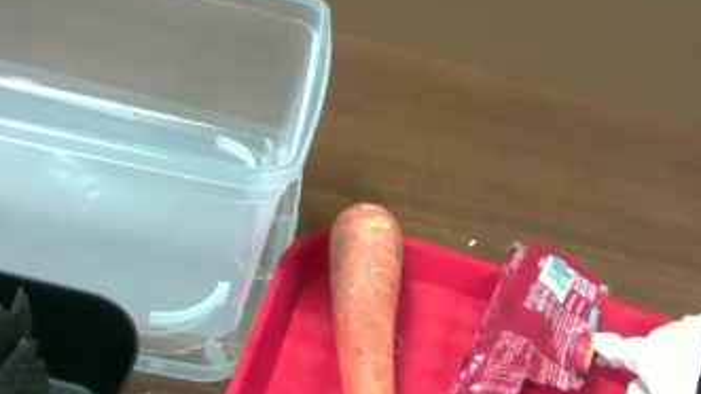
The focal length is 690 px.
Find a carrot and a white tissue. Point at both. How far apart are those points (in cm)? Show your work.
Carrot: pixel (367, 238), depth ≈ 32.4 cm
White tissue: pixel (663, 354), depth ≈ 31.8 cm
Gap across the image ≈ 14.8 cm
Depth gap = 32.4 − 31.8 = 0.6 cm
Distance = √(gap across the image² + depth gap²) = √(14.8² + 0.6²) = 14.8 cm
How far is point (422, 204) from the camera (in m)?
0.433
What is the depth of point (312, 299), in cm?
33.1
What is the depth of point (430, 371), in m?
0.313
